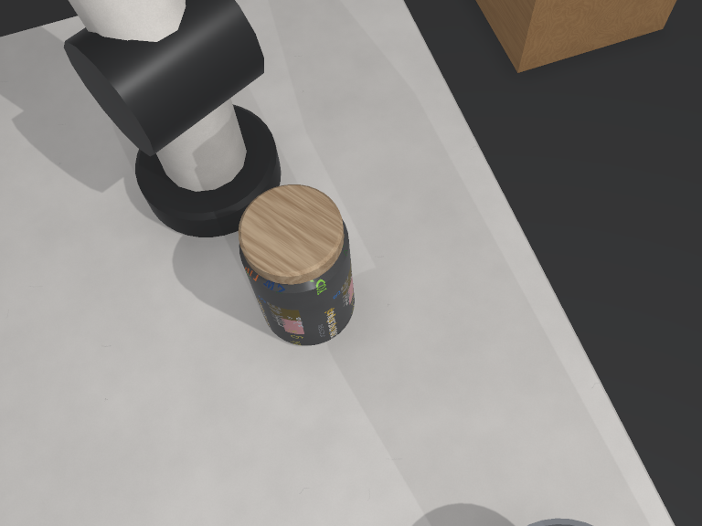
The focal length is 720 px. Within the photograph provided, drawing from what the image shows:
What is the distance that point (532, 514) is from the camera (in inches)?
18.33

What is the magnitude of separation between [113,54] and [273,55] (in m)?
0.25

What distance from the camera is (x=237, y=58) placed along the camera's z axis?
44.6 centimetres

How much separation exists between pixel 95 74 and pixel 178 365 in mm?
211

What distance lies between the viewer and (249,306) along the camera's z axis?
538mm

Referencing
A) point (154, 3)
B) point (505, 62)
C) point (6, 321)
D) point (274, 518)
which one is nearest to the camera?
point (154, 3)

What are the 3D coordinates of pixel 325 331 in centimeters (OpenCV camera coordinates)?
(-1.8, 4.8, 50.1)

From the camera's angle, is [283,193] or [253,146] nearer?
[283,193]

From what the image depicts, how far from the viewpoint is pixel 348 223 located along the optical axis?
566 mm

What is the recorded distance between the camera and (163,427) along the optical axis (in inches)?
19.72

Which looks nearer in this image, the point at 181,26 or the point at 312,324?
the point at 181,26

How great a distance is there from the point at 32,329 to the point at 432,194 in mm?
323

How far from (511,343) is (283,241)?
0.19m

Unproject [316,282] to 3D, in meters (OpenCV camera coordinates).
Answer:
(-0.021, 0.012, 0.432)

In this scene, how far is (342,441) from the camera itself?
1.612 feet

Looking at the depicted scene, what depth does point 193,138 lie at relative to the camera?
485 millimetres

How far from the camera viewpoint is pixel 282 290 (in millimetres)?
431
